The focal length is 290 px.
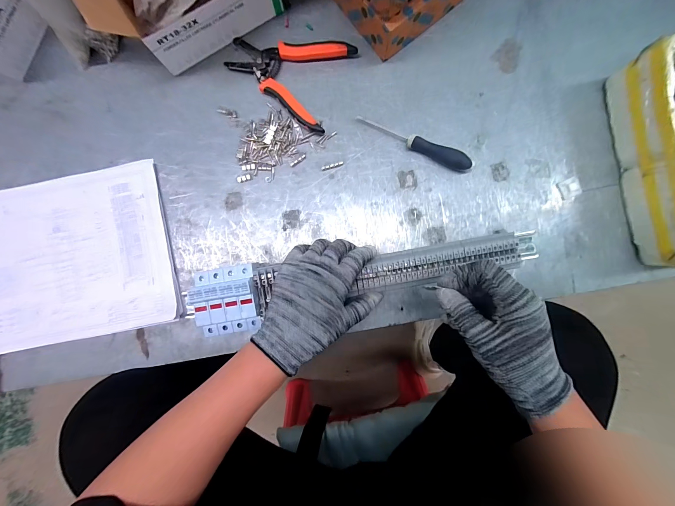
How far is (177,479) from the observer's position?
0.249 metres

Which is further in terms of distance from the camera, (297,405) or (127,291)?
(297,405)

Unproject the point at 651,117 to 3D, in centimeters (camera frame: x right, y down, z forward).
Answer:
(35.0, -15.1, 32.2)

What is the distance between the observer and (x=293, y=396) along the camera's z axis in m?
0.735

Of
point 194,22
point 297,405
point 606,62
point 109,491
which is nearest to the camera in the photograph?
point 109,491

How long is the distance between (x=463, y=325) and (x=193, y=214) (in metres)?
0.351

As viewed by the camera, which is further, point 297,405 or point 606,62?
point 297,405

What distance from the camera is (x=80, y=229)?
0.383m

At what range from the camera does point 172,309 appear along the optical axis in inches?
14.65

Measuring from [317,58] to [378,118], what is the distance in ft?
0.371

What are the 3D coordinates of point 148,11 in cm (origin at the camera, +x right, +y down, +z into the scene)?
(-22.9, -29.2, 34.9)

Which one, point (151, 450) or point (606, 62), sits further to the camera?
point (606, 62)

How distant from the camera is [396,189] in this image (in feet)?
1.257

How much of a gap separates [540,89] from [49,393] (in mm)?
1320

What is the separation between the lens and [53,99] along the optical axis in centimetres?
38.4

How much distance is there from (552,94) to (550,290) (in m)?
0.256

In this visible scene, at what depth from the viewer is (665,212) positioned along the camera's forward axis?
327 millimetres

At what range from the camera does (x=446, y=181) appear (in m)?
0.381

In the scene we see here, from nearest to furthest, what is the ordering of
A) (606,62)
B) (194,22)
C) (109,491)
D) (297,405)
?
(109,491), (194,22), (606,62), (297,405)

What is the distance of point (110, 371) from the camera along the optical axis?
37.7 centimetres

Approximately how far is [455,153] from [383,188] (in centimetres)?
9.9

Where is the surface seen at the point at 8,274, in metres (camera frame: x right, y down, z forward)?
(-0.430, 0.029, 0.377)

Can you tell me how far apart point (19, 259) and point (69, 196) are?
0.104 metres
